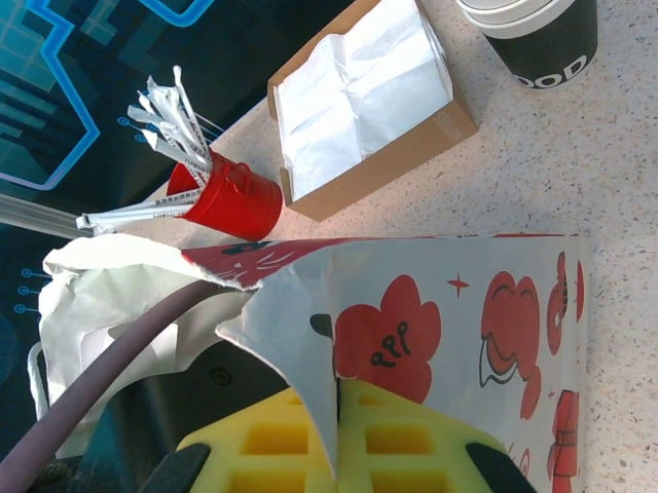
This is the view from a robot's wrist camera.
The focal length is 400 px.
**Question:** What is the depth value of the surface at (440, 252)? Roughly is fine. Reply in plain English.
**Answer:** From where the picture was taken, the surface at (440, 252) is about 13 cm away.

**Question:** Range to the surface at (284, 40)? Roughly is fine. Reply in plain English.
**Answer:** The range from the camera to the surface at (284, 40) is 58 cm.

**Question:** Is the surface at (443, 392) out past 30 cm from the camera? (Y/N)
**Answer:** N

**Question:** Is the surface at (580, 339) nearer than 70 cm to the camera or not? (Y/N)
**Answer:** Y

**Question:** How far away does the surface at (202, 215) sit from the point where this was shot? Roughly is fine. Reply in plain English.
**Answer:** The surface at (202, 215) appears at a camera distance of 48 cm.

**Question:** Does the surface at (612, 336) fall at a range of less than 21 cm from the camera? (Y/N)
**Answer:** N

